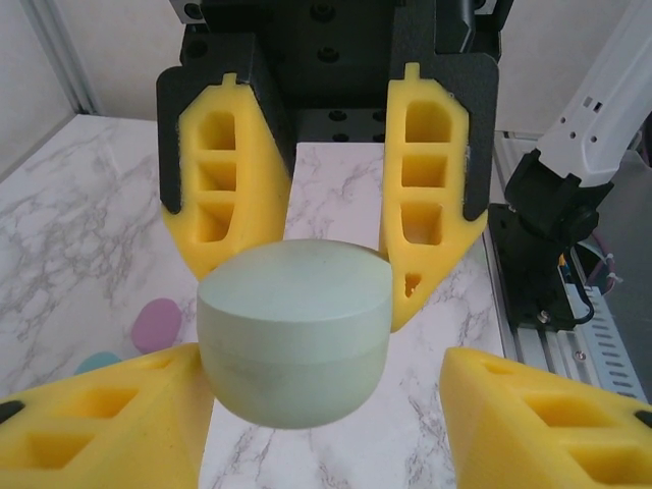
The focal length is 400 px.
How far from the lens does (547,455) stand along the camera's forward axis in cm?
5.2

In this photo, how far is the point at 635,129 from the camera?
0.336 m

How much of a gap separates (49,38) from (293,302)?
845mm

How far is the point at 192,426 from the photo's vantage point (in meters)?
0.078

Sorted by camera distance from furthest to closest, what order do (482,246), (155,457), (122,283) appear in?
(482,246) → (122,283) → (155,457)

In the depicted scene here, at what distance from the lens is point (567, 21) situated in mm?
574

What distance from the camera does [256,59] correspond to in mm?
105

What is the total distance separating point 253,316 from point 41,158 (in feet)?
2.410

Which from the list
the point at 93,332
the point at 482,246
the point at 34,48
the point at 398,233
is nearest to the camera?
the point at 398,233

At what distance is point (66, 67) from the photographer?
2.337 ft

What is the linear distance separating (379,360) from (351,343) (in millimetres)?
11

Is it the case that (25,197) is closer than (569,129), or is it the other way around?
(569,129)

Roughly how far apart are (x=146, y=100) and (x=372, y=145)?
45.1cm

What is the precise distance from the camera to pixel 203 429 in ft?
0.276

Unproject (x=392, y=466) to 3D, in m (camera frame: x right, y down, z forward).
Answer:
(0.059, 0.190, 0.337)

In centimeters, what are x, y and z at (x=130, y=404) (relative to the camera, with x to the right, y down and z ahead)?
(-3.0, 2.5, 6.2)

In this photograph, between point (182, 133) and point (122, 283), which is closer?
point (182, 133)

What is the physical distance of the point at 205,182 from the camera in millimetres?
106

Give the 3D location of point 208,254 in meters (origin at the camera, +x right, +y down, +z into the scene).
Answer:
(-0.030, 0.003, 0.104)

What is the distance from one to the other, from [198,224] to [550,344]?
434 millimetres

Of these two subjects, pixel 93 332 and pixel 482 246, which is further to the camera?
pixel 482 246

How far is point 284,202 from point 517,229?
40.3 centimetres

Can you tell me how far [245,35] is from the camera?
104 mm
